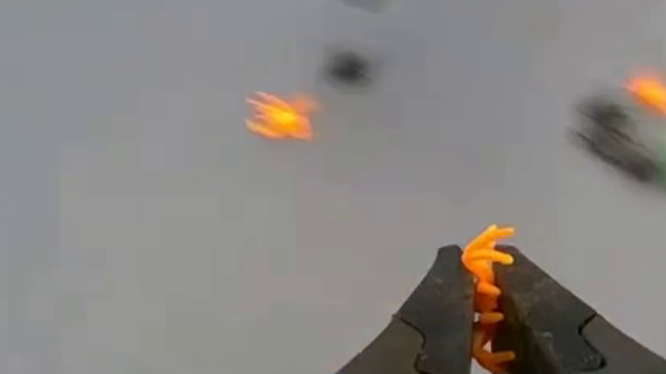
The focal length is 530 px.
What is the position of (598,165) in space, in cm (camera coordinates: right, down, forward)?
(14.6, -1.2, 27.6)

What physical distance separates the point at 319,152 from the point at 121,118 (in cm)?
10.3

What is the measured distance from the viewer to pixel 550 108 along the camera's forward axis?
29.2 cm

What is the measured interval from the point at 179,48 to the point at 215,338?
0.536 feet

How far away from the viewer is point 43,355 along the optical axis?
235 mm

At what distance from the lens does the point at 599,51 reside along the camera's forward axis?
1.022ft

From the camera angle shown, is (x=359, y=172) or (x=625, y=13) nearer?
(x=359, y=172)

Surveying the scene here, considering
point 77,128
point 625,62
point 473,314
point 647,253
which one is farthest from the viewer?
point 625,62

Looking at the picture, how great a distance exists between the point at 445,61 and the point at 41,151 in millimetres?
217

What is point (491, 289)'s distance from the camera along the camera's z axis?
81mm

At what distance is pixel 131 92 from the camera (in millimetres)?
295

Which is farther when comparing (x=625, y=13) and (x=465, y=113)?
(x=625, y=13)

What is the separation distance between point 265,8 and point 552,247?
0.700ft

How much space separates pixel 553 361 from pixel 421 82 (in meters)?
0.26

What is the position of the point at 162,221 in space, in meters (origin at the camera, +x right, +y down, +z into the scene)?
(-0.078, 0.016, 0.261)

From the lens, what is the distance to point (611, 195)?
26.8 centimetres

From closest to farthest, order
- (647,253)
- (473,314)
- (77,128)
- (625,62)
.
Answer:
(473,314) → (647,253) → (77,128) → (625,62)

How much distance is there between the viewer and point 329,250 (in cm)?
25.5

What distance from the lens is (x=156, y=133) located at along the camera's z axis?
28.3cm

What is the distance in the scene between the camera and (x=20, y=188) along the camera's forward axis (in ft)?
0.88

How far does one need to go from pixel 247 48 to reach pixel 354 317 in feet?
0.54

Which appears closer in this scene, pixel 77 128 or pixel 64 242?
pixel 64 242

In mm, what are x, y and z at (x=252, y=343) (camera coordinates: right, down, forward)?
(-34, 68, 236)
